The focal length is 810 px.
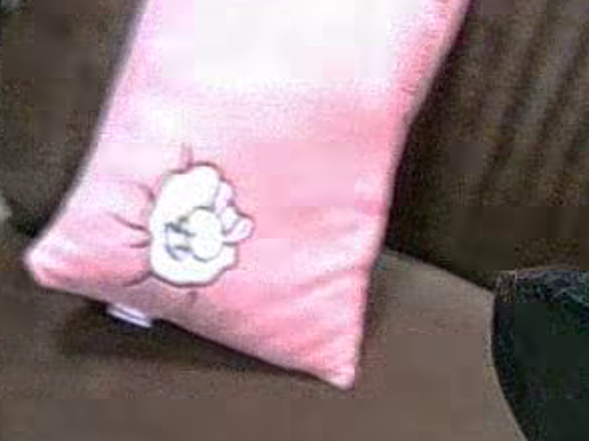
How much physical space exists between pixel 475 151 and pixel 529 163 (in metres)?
0.047

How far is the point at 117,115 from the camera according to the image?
56.1 cm

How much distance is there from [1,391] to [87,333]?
8.1cm

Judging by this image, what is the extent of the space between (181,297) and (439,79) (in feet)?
1.140

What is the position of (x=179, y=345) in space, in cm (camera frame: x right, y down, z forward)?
(-9.0, 9.9, 63.1)

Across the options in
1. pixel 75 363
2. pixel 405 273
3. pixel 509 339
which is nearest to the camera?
pixel 509 339

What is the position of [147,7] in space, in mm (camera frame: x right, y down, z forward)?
(-108, -156, 586)

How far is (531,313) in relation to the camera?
101 millimetres

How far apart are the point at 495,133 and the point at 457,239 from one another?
0.110 meters

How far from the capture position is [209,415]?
59.1 centimetres

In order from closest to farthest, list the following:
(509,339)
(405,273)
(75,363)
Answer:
(509,339)
(75,363)
(405,273)

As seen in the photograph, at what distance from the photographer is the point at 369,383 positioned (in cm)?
66.6

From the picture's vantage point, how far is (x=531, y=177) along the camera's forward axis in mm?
772

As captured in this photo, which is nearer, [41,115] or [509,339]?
[509,339]

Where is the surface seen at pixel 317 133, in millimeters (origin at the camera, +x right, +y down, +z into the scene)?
(15, -61, 583)

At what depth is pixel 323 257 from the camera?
23.86 inches

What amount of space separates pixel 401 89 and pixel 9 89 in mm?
314

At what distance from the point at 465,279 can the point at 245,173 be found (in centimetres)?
35.5

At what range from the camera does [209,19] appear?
0.567 meters

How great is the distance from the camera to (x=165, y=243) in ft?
1.776

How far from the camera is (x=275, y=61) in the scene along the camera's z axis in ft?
1.865
